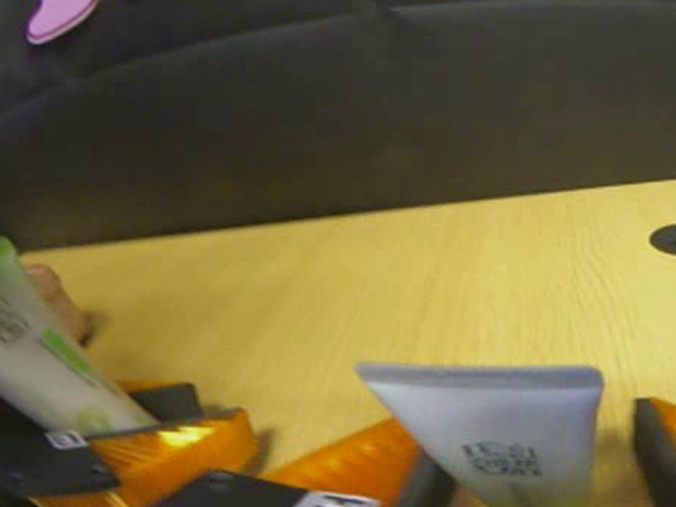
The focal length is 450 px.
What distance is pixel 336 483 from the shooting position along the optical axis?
9.8 centimetres

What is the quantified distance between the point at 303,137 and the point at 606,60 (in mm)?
282

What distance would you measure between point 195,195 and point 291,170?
0.452 ft

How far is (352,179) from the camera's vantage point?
1.435 ft

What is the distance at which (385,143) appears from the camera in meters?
0.402

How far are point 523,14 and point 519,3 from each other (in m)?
0.011

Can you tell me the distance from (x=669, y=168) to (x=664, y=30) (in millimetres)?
167

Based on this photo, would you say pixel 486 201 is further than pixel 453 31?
Yes

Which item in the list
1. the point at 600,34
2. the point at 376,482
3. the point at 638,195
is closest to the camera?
the point at 376,482

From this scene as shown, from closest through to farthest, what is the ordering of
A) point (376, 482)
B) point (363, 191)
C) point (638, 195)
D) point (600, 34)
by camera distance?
point (376, 482) < point (600, 34) < point (638, 195) < point (363, 191)

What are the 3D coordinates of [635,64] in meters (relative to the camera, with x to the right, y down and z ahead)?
(0.231, -0.188, 0.286)

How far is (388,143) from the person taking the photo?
0.401m

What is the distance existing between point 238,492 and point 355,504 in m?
0.028

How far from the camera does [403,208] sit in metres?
0.457

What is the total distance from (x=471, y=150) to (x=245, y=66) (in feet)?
0.785

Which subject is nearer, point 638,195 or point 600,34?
point 600,34

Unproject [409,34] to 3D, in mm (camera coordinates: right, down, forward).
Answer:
(40, -201, 327)

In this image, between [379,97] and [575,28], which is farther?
[379,97]

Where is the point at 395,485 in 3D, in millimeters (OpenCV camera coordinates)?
(8, 63, 96)

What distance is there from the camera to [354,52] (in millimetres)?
348

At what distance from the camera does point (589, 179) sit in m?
0.380

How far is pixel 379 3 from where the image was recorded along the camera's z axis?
0.314 metres

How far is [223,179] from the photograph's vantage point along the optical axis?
1.538 feet
